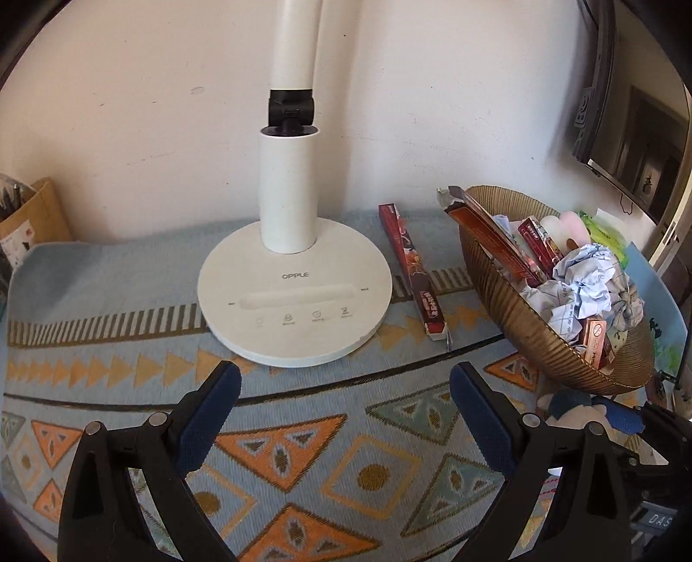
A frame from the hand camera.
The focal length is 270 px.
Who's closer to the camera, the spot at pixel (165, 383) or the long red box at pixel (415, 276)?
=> spot at pixel (165, 383)
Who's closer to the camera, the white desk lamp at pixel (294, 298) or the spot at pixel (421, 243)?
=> white desk lamp at pixel (294, 298)
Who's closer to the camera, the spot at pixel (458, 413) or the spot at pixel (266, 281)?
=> spot at pixel (458, 413)
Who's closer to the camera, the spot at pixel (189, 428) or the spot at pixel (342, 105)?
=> spot at pixel (189, 428)
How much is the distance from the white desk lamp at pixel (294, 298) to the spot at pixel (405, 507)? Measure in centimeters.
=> 15.7
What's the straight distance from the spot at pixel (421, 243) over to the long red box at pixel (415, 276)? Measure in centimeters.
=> 7.5
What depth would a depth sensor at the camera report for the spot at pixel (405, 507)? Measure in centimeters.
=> 11.1
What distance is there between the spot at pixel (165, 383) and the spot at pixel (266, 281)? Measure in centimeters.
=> 10.7
